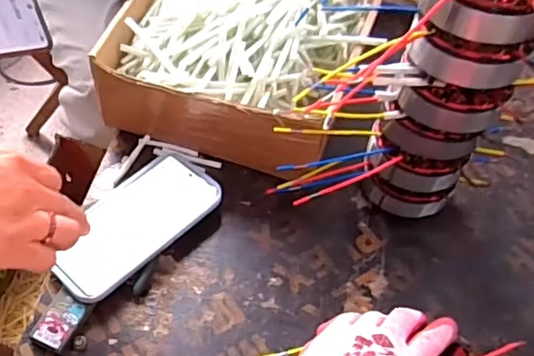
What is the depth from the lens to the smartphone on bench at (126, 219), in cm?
52.7
